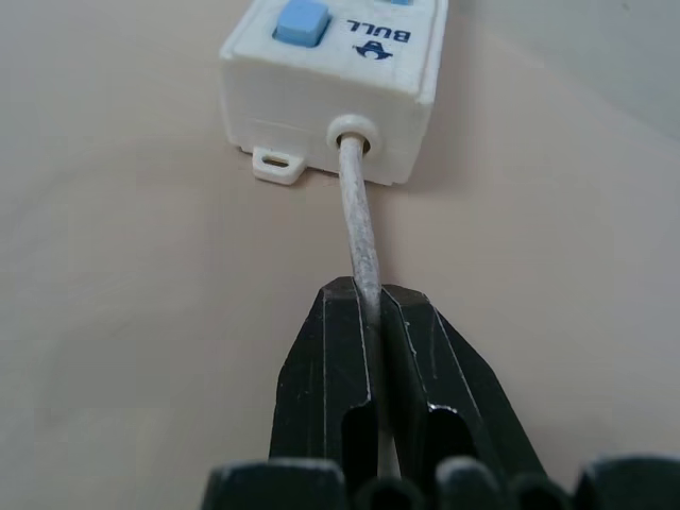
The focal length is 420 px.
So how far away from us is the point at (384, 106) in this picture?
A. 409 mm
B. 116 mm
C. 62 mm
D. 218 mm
B
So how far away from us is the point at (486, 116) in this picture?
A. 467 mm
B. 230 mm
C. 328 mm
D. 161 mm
D
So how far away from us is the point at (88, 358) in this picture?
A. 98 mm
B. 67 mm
A
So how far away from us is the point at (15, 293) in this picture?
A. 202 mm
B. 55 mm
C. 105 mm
C
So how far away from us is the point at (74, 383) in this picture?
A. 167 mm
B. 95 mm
B
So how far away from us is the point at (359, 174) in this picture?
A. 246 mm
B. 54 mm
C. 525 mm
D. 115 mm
D
